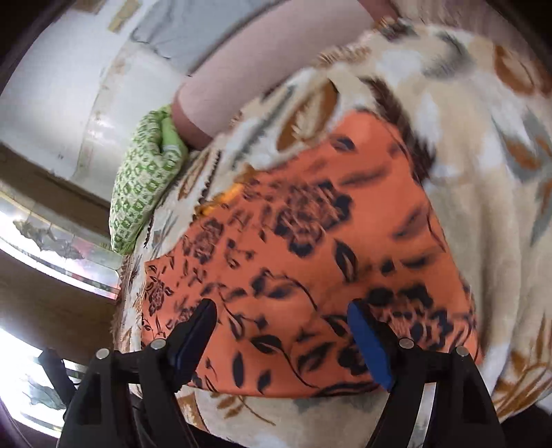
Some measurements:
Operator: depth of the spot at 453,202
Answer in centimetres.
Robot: 12.0 centimetres.
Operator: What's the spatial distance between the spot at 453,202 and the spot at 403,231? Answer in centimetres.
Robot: 5.6 centimetres.
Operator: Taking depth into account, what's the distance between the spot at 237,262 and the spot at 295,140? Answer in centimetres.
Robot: 18.8 centimetres.
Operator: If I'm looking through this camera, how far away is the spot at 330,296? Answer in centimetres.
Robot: 14.0 centimetres.
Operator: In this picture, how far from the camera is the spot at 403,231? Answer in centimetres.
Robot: 12.3 centimetres.
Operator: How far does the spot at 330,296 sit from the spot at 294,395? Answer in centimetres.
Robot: 8.0 centimetres.
